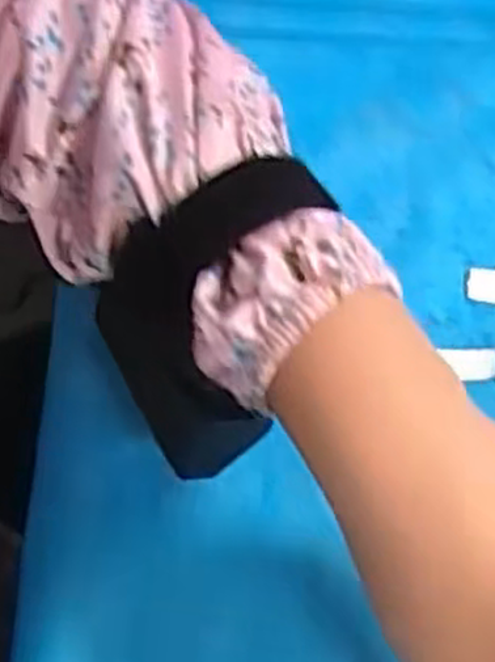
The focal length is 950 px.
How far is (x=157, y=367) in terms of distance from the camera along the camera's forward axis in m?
0.294

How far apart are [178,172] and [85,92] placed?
0.033m

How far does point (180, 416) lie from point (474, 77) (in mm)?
218

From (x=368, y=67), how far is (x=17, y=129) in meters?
0.209

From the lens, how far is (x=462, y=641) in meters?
0.235

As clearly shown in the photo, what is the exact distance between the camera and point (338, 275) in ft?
0.800

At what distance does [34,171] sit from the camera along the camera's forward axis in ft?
0.854

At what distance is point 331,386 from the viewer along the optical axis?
0.776ft

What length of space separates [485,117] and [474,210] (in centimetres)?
4.8

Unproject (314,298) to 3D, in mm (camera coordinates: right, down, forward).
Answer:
(16, -8, 239)

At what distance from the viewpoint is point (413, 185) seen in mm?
396

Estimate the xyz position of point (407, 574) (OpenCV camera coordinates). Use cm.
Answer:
(4.0, 6.1, 23.8)

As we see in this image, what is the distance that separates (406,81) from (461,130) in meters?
0.033

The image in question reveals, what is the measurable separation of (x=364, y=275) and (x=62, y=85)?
0.314 ft

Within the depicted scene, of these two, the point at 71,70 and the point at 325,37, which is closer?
the point at 71,70

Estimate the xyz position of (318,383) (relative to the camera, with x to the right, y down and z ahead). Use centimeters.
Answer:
(1.7, 1.3, 23.6)

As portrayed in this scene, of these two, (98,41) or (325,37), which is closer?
(98,41)

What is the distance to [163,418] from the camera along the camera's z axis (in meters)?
0.303

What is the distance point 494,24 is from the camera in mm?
437

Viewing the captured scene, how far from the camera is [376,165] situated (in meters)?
0.396
